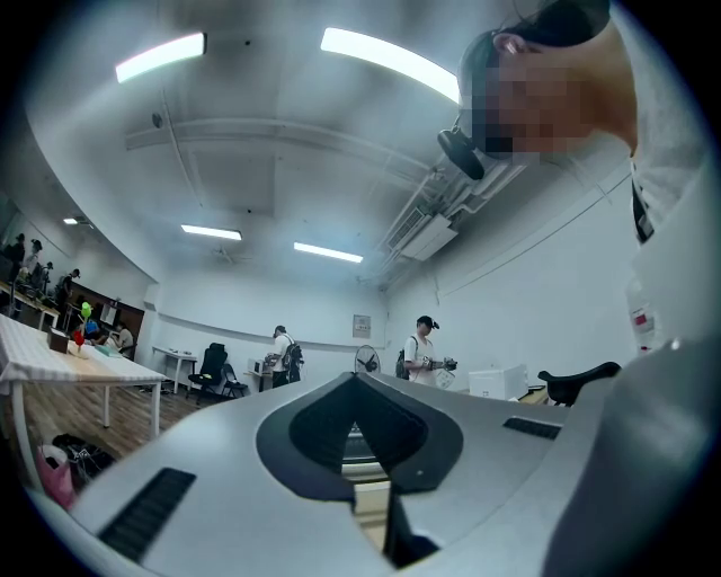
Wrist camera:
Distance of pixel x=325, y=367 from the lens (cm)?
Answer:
roughly 366.5 centimetres
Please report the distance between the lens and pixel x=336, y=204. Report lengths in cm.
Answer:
roughly 269.1 centimetres
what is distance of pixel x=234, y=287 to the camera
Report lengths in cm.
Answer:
roughly 348.5 centimetres
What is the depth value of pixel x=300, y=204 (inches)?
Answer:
roughly 105.1 inches
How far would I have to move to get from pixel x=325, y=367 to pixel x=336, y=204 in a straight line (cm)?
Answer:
roughly 343.6 centimetres
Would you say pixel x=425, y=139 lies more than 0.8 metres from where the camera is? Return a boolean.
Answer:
true
